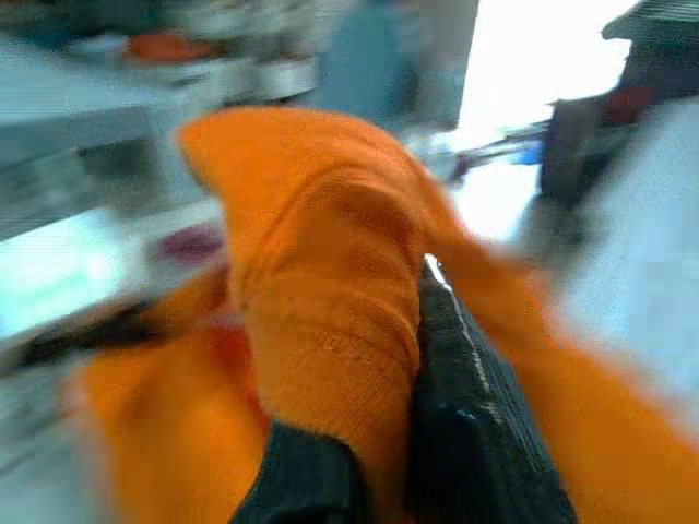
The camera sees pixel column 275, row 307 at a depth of 6.3 cm.
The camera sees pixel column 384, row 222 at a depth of 7.3 cm.
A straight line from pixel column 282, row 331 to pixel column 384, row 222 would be 2.5 cm long.
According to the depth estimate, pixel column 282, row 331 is 6.1 cm from the camera.
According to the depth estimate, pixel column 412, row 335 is 6.2 cm from the camera.
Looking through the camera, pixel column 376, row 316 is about 6.1 cm away.
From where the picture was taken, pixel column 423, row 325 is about 6.5 cm away.
